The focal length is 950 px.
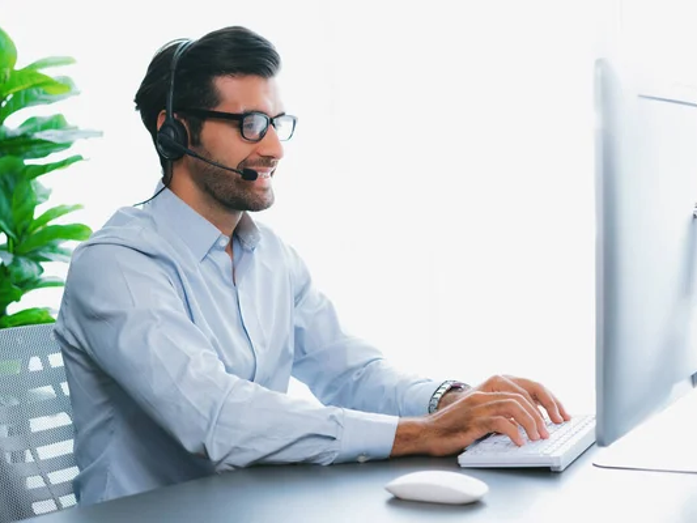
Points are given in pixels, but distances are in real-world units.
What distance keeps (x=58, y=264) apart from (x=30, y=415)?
2143mm

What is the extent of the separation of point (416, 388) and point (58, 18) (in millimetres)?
2631

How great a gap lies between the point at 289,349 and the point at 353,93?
81.2 inches

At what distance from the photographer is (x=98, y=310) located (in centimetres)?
148

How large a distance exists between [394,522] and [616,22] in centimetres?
232

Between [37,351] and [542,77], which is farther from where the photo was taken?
[542,77]

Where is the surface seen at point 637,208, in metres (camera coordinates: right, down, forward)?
(0.31, -0.06, 1.03)

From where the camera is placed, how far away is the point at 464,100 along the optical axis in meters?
3.37

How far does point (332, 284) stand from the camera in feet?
12.4

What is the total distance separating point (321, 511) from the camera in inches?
43.2

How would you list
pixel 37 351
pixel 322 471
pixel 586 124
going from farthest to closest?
pixel 586 124 > pixel 37 351 > pixel 322 471

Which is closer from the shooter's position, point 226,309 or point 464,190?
point 226,309

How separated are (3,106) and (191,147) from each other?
61.3 inches

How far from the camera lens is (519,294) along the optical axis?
3.25 meters

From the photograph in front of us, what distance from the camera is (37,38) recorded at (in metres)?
3.68

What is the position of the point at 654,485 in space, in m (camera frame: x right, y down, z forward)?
(0.38, 0.28, 1.17)

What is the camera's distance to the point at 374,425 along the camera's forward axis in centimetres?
135

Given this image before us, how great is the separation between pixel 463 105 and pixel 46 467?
2.19 m

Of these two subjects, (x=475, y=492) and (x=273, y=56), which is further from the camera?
(x=273, y=56)

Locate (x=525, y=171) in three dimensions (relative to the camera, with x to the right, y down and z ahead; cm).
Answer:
(60, -30, 321)

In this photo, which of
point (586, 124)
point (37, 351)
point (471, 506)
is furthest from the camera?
point (586, 124)

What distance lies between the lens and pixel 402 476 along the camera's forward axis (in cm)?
119

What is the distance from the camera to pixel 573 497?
3.68 feet
